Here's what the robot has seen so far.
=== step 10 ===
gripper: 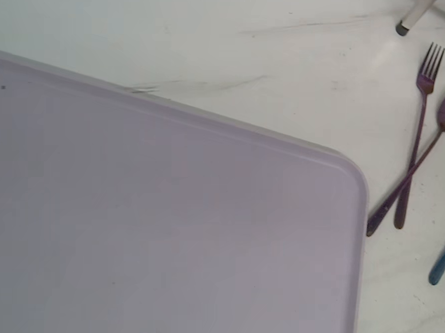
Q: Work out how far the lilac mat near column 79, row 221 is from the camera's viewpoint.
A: 0.284 m
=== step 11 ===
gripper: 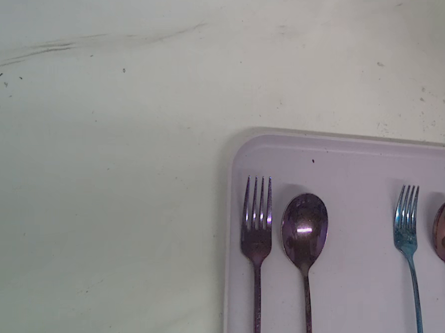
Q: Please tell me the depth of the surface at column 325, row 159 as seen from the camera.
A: 0.291 m
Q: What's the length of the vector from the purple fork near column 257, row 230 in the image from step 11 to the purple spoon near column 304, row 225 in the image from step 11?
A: 0.036 m
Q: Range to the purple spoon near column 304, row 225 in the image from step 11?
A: 0.254 m
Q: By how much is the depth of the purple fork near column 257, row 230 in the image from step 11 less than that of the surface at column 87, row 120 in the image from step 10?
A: 0.043 m
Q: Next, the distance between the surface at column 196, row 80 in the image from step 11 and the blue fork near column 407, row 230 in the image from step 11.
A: 0.225 m
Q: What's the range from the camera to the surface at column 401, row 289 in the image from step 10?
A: 0.287 m
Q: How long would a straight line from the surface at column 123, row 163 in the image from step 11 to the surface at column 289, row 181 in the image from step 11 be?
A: 0.127 m
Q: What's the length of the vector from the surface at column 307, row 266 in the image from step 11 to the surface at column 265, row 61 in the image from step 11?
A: 0.176 m
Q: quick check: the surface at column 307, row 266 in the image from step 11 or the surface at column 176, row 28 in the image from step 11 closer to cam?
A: The surface at column 307, row 266 in the image from step 11
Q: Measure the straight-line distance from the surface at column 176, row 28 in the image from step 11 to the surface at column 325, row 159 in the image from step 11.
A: 0.167 m
